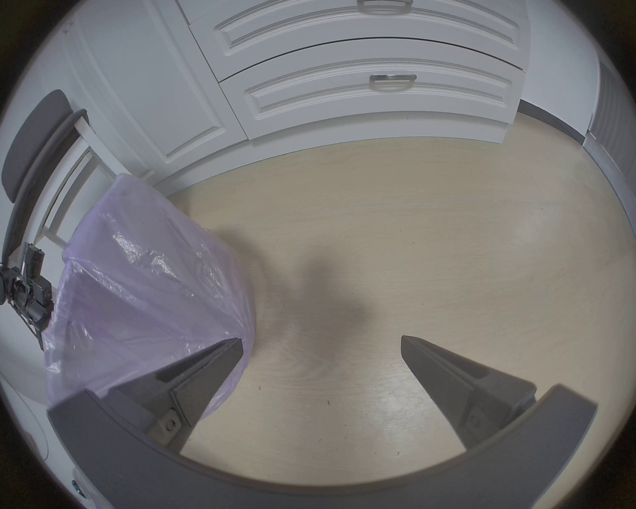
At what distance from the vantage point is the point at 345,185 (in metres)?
0.351

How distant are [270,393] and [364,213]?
330 mm

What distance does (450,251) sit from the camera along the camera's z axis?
23.1cm

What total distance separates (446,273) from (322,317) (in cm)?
19.5

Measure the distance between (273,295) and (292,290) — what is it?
35mm

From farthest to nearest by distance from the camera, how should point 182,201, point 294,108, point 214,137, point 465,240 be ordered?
point 182,201, point 214,137, point 294,108, point 465,240

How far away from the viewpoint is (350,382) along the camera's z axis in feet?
0.613

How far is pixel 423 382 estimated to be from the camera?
6.6cm

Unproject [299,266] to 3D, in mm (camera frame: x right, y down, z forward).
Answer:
(-30, 19, 285)

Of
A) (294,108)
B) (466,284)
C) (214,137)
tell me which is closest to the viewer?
(466,284)

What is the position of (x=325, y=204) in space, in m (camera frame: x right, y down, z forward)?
(0.015, -0.100, 0.337)

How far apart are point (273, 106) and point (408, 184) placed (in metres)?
0.375

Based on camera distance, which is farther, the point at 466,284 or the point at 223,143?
the point at 223,143

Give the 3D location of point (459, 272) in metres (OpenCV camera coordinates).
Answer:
(0.214, 0.027, 0.213)

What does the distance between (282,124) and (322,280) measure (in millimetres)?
415

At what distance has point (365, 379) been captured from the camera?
0.184 meters

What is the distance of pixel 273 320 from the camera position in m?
0.252

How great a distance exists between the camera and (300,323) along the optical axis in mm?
241

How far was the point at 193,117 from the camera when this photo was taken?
33.5 cm

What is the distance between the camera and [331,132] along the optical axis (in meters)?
0.412

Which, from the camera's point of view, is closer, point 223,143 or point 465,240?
point 465,240

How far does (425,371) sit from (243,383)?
10.31 inches

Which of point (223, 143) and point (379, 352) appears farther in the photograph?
point (223, 143)
